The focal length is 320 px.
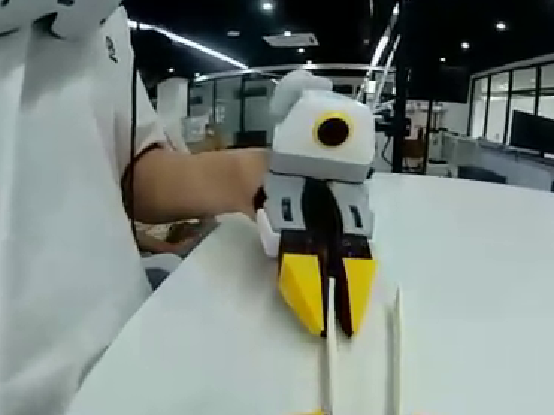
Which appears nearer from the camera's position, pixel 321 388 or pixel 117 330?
pixel 321 388

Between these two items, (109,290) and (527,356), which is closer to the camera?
(527,356)

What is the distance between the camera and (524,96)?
3774 mm

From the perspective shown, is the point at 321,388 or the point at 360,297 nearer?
the point at 321,388

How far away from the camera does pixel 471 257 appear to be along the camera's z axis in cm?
24.5

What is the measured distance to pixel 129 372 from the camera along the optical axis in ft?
0.474

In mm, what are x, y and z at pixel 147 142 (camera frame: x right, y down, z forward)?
(-165, -86, 367)

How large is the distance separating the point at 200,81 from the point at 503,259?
20.888 ft

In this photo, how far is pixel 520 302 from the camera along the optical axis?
168mm

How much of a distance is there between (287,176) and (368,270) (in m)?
0.094

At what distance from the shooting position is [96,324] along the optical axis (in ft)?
0.592

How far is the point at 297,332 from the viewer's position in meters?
0.170

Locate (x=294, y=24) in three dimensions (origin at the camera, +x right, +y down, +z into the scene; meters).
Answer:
(0.072, -2.932, 4.417)

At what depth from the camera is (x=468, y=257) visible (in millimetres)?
245

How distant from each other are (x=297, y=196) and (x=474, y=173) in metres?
2.768

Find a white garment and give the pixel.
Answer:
[2,244]

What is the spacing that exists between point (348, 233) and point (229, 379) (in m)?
0.117

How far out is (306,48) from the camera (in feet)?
16.912
